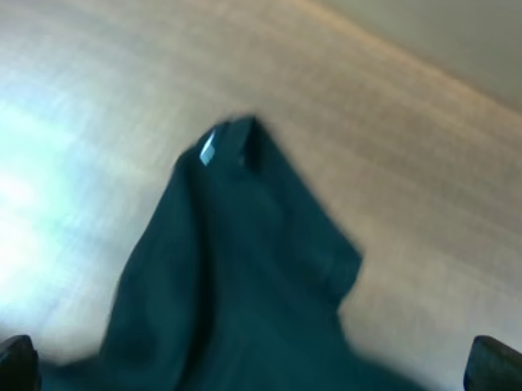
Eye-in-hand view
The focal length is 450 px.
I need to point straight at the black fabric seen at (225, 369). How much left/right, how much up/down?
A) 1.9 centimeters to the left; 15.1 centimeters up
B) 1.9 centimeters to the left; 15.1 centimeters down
B)
